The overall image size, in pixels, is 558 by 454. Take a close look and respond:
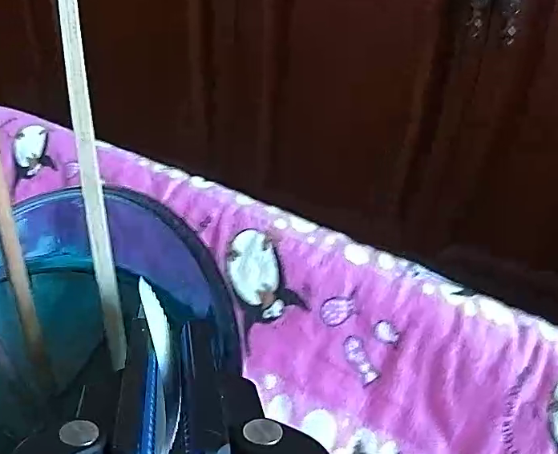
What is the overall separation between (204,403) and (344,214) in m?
0.887

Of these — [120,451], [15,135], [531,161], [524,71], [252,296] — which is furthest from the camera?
[531,161]

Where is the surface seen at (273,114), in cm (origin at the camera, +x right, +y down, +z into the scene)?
(-0.6, -20.0, 87.1)

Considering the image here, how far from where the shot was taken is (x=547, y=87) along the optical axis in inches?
25.83

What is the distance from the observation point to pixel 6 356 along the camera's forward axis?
0.147 m

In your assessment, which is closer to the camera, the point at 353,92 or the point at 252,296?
the point at 252,296

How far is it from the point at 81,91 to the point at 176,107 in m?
0.827

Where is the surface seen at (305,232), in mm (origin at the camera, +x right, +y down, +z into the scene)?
(15, 3, 271)

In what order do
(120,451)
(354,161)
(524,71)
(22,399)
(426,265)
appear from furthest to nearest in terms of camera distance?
(426,265), (354,161), (524,71), (22,399), (120,451)

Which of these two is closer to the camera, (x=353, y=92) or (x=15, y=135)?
(x=15, y=135)

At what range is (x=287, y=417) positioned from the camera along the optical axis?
23.9cm

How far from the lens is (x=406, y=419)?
23.0cm

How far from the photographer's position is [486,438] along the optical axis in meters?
0.216

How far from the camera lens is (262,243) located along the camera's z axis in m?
0.265

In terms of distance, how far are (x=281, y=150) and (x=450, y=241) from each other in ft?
1.195

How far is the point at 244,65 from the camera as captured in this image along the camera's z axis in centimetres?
82.2

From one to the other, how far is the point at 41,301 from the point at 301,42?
69.2 cm

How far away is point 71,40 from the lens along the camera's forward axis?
0.134m

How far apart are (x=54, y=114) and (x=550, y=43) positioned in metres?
1.027

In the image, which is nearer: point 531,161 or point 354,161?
point 531,161

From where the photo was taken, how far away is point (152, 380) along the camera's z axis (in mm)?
97

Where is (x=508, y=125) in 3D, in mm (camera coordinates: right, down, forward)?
(375, -153, 722)

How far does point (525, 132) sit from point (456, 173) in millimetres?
146
